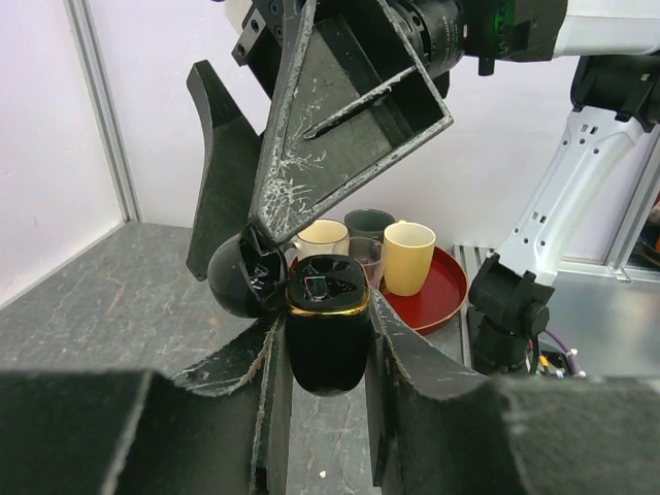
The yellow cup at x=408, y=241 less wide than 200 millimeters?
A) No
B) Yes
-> B) Yes
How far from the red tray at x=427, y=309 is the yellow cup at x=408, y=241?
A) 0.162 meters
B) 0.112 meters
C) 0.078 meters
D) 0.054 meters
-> B) 0.112 meters
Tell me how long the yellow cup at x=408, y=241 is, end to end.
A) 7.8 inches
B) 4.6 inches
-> B) 4.6 inches
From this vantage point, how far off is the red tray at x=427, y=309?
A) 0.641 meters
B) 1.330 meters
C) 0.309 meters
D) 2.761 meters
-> A) 0.641 meters
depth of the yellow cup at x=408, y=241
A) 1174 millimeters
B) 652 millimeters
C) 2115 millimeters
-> B) 652 millimeters
